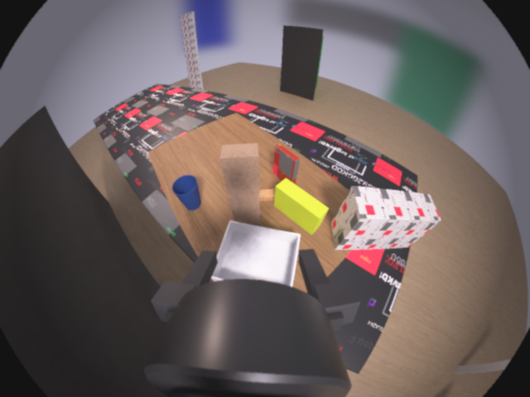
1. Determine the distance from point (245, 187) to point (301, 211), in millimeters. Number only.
125
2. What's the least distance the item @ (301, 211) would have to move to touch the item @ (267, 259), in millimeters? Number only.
36
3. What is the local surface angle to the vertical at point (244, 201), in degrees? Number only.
0
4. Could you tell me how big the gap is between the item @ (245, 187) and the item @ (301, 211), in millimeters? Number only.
38
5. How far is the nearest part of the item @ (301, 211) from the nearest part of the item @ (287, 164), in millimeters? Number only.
34
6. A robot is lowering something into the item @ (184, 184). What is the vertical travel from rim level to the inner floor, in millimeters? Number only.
67
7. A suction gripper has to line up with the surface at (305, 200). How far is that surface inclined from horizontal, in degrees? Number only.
1
